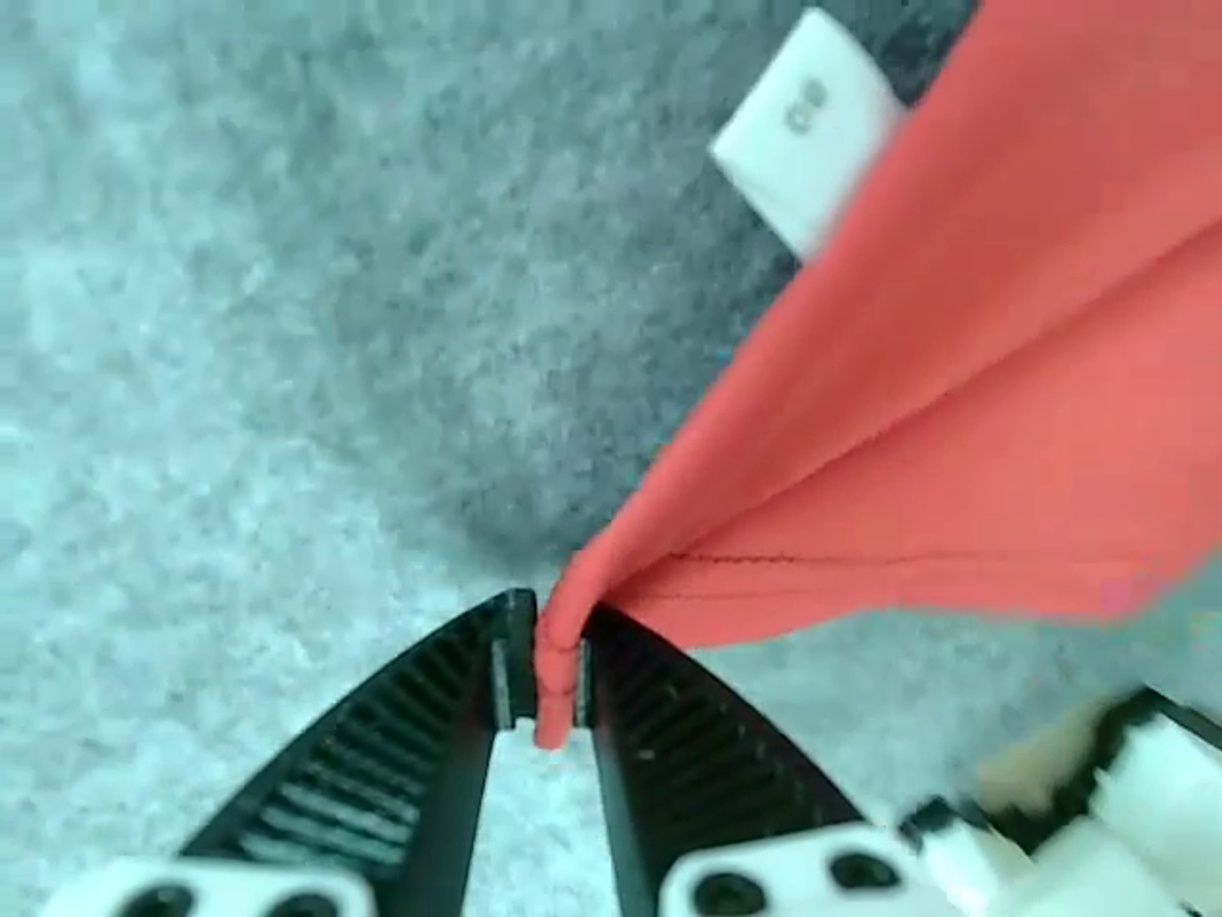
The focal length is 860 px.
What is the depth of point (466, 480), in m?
0.120
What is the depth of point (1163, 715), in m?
0.199
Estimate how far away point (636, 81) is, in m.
0.095
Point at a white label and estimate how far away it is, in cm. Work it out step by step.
Location: (812, 125)
Endpoints: (751, 92), (863, 171)
Apparent size = sqrt((863 - 751)^2 + (171 - 92)^2) = 137 px
Real size: about 1.6 cm
Distance from the camera = focal length * real size / apparent size = 860 * 1.6 / 137 = 10.0 cm
